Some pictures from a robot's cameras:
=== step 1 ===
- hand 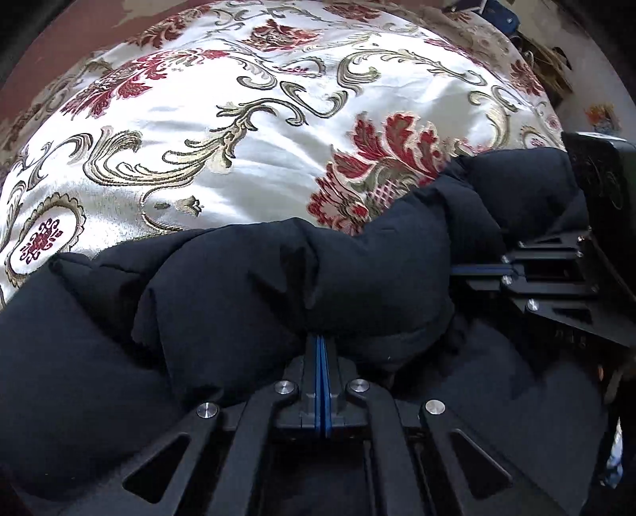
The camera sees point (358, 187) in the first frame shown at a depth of 0.181 m.
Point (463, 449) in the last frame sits 0.045 m from the camera.
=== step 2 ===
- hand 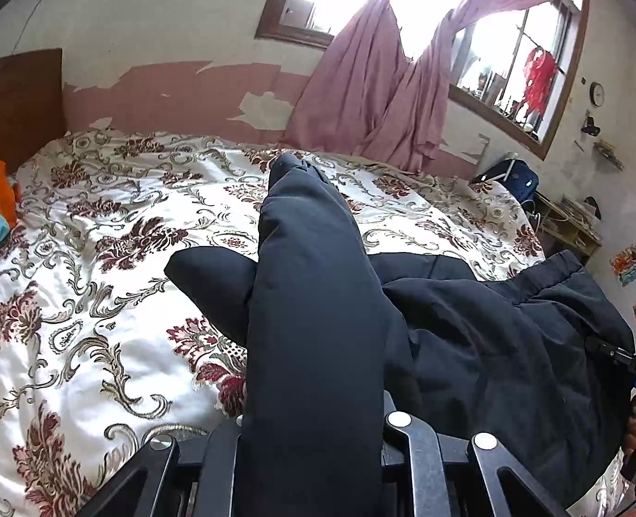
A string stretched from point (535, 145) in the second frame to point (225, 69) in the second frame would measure 1.733 m.
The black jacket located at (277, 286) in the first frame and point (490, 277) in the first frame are 0.125 m apart.
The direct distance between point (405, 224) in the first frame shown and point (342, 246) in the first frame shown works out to 0.047 m.
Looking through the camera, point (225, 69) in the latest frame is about 0.925 m away.
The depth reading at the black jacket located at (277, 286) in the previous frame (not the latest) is 0.094 m.
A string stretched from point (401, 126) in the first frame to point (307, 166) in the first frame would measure 0.097 m.
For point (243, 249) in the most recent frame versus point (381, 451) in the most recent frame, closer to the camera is point (381, 451) in the most recent frame.
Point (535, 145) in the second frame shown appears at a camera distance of 1.300 m.
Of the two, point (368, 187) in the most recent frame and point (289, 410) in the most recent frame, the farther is point (368, 187) in the most recent frame.
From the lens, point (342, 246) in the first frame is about 0.106 m away.
